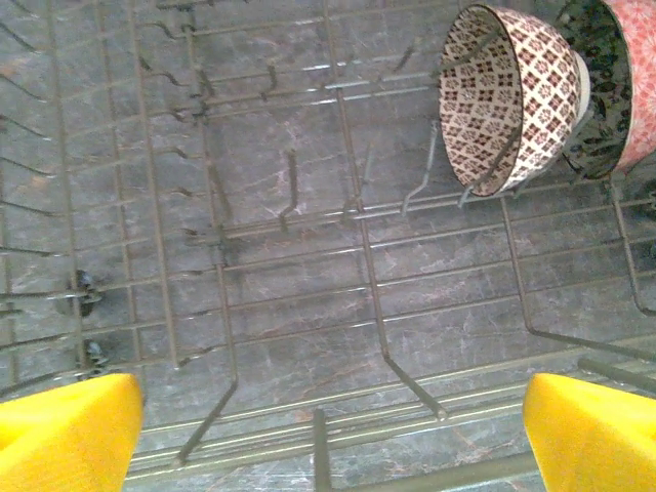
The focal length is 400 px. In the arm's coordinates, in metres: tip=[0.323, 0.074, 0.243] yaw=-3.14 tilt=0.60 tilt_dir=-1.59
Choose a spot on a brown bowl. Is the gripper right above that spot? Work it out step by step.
Brown bowl: at (502, 103)
Spot straight below the gripper: (329, 327)
Error right in the picture ≈ 0.127 m
Error up in the picture ≈ 0.166 m
Picture right, in the arm's axes = (cos(yaw), sin(yaw)) = (cos(-3.14), sin(-3.14)) = (-1.000, -0.002)
Picture up, in the arm's axes = (-sin(yaw), cos(yaw)) = (0.002, -1.000)
Move = error right × picture right + error up × picture up = 0.127 × (-1.000, -0.002) + 0.166 × (0.002, -1.000) = (-0.127, -0.166) m
Target = tip + move = (0.323, 0.074) + (-0.127, -0.166) = (0.196, -0.092) m
Distance to move = √((-0.127)² + (-0.166)²) = 0.209 m
Lined up (within 0.02 m)? 0.209 ≥ 0.02, so no
